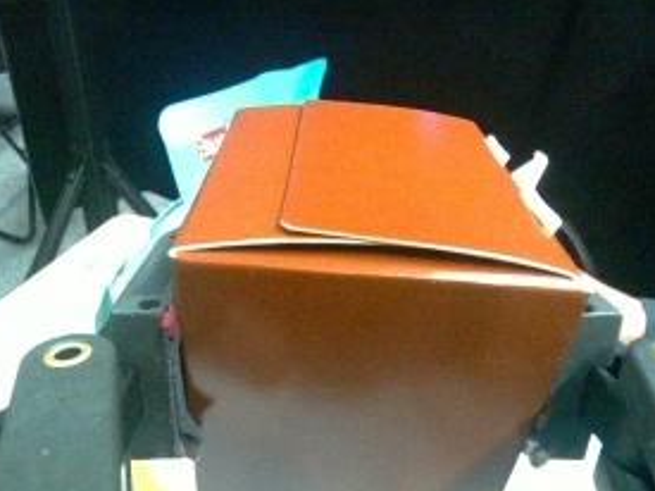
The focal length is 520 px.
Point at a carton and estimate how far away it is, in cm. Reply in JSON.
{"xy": [382, 289], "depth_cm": 6.5}
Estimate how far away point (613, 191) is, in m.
1.114
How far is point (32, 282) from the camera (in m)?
0.561
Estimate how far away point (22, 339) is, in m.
0.486
